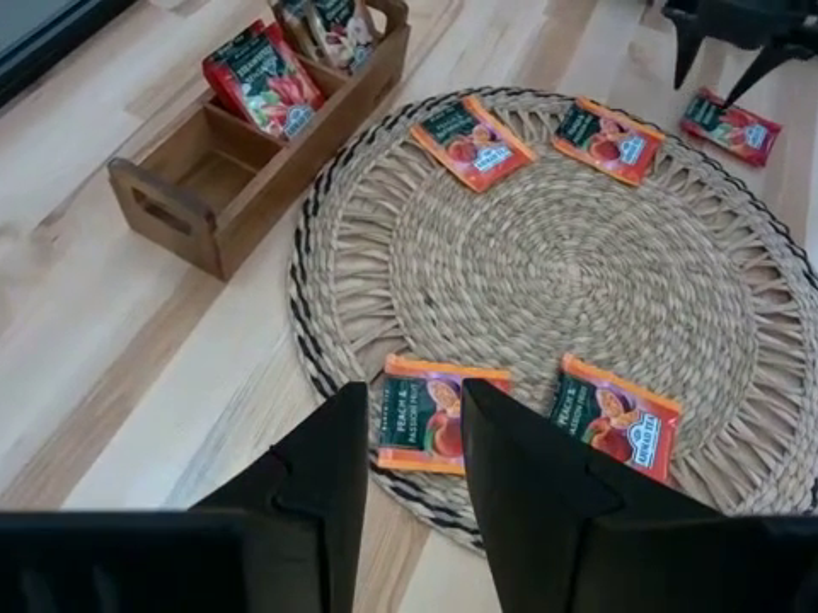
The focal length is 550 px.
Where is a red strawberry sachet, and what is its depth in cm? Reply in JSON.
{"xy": [256, 75], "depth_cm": 36.3}
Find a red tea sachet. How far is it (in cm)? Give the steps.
Pixel: (733, 128)
Edge pixels: (688, 106), (770, 147)
Span in the image = √((770 - 688)² + (147 - 106)²) = 92 px
True span ≈ 7.6 cm
Distance = focal length · true span / span in the image = 550 · 7.6 / 92 = 45.4 cm
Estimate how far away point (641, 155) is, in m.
0.430
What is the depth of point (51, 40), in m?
0.416
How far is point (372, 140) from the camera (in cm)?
41.6
